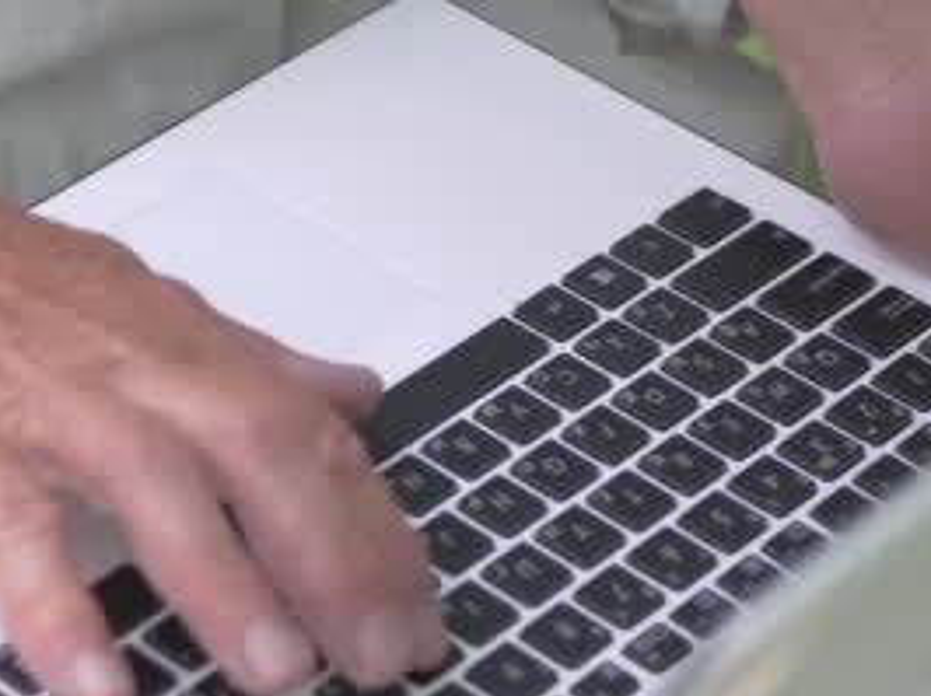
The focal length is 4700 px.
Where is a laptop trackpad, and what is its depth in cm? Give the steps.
Position in the image: (278, 271)
Opposite edges: (145, 211), (425, 323)
Span in pixels = sqrt((425 - 145)**2 + (323 - 211)**2) = 302 px
Real span ~ 8.5 cm
Depth = focal length * real span / span in pixels = 4700 * 8.5 / 302 = 132.3 cm
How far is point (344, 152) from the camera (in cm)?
135.2
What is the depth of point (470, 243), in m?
1.320
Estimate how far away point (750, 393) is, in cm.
127.9
